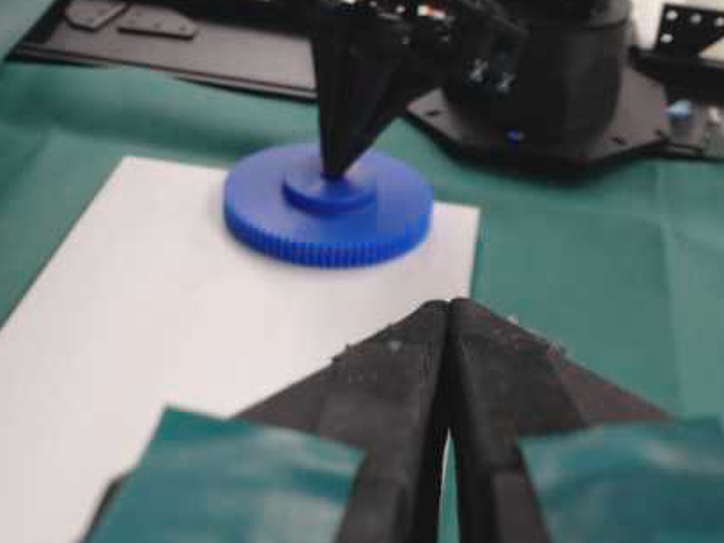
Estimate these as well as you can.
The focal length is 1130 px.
Query: How far does the spot at pixel (581, 266) lie from the point of view of this shot?
Result: ~0.635 meters
Query: closer one? the spot at pixel (707, 140) / the spot at pixel (254, 177)
Result: The spot at pixel (254, 177)
Query: Give me the depth of the spot at pixel (376, 135).
Result: ~0.612 meters
Query: dist the spot at pixel (707, 140) to the spot at pixel (305, 160)?
Result: ~0.285 meters
Query: Can you tell how far the spot at pixel (622, 94) is from the camera?
Result: ~0.789 meters
